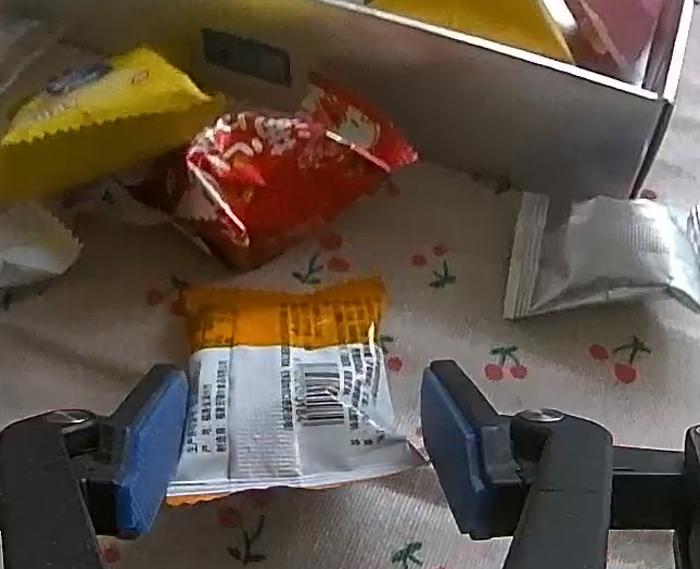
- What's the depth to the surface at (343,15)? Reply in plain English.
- From where the picture was taken, the surface at (343,15) is about 21.8cm away.
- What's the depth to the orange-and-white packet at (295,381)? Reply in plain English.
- From where the picture was taken, the orange-and-white packet at (295,381) is about 15.8cm away.
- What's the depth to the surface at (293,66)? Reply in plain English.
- From where the picture was taken, the surface at (293,66) is about 23.8cm away.
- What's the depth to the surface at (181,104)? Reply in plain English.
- From where the picture was taken, the surface at (181,104) is about 19.1cm away.
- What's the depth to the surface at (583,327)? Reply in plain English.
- From where the picture was taken, the surface at (583,327) is about 20.7cm away.
